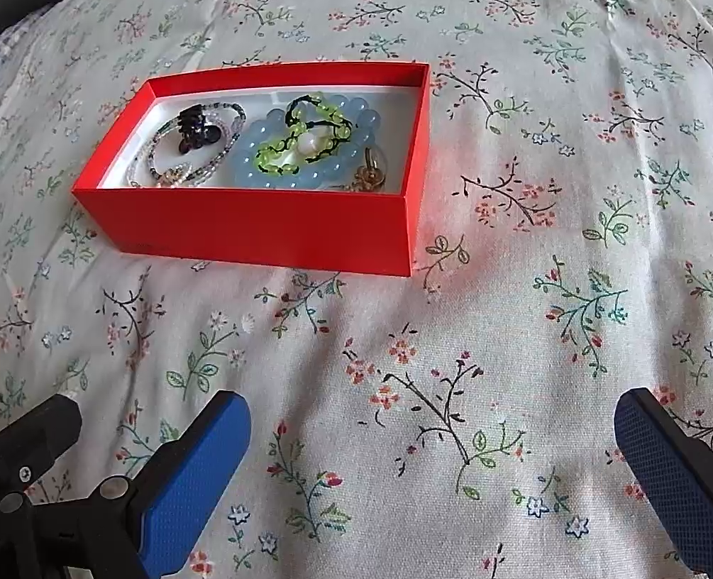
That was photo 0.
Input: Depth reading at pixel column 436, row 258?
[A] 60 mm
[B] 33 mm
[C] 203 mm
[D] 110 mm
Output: C
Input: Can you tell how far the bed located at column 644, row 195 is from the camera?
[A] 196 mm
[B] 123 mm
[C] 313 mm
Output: A
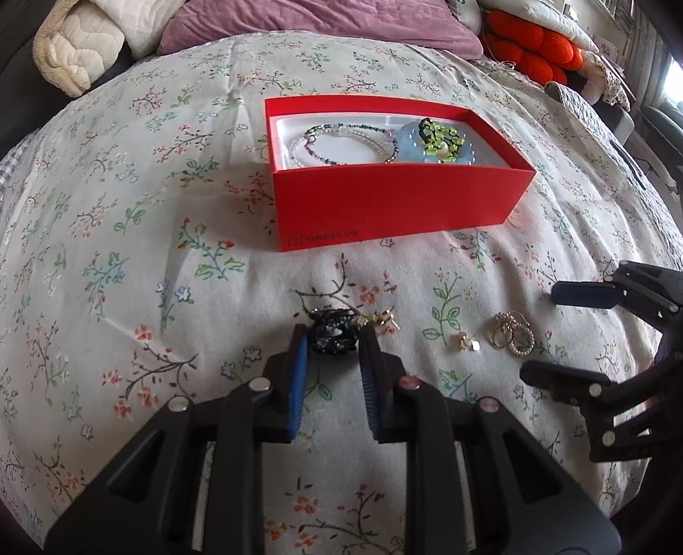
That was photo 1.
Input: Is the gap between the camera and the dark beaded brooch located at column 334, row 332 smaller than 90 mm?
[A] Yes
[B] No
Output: B
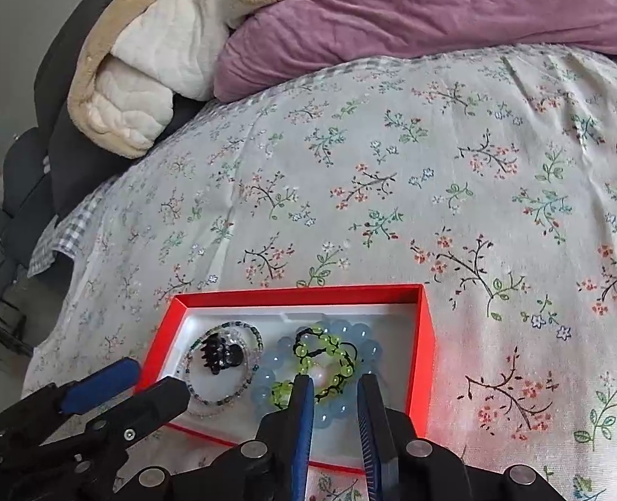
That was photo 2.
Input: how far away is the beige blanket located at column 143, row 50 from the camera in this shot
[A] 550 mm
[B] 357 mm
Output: A
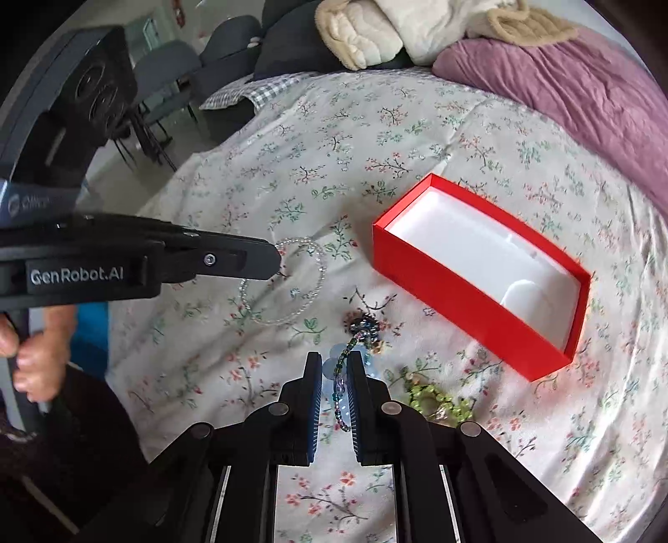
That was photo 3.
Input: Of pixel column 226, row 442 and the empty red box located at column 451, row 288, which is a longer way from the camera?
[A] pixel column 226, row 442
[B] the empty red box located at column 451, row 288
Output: B
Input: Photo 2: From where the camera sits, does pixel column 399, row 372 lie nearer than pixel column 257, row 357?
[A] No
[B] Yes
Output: B
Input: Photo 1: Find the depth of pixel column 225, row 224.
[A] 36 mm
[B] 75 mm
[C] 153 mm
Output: C
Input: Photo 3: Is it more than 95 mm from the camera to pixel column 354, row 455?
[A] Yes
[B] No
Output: A
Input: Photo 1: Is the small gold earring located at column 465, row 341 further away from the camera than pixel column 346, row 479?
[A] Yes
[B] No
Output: A
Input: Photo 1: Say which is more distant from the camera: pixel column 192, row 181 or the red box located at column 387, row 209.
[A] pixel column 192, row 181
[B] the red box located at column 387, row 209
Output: A
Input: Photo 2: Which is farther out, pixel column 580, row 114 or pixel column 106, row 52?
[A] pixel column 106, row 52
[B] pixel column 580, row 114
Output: A
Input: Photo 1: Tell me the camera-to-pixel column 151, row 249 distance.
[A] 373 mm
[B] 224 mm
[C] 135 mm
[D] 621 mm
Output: C
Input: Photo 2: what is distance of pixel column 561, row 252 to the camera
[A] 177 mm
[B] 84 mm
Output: A
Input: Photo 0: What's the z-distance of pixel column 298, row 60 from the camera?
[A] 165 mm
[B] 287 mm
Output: B
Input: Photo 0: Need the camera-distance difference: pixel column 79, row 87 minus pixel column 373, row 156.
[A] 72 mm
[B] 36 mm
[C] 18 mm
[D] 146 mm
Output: D
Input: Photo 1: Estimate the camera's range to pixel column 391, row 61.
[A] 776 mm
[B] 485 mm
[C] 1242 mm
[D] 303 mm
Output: D
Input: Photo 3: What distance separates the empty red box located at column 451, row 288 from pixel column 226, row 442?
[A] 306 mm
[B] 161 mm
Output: B
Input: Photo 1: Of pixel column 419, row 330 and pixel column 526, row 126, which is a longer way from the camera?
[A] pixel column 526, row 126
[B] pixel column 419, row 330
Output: A
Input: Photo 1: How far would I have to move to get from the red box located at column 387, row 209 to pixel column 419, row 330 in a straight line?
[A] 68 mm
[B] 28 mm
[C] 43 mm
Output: A
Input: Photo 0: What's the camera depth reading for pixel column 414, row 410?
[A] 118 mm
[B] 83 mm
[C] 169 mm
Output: C
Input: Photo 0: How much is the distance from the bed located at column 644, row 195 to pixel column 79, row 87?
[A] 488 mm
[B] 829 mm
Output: A
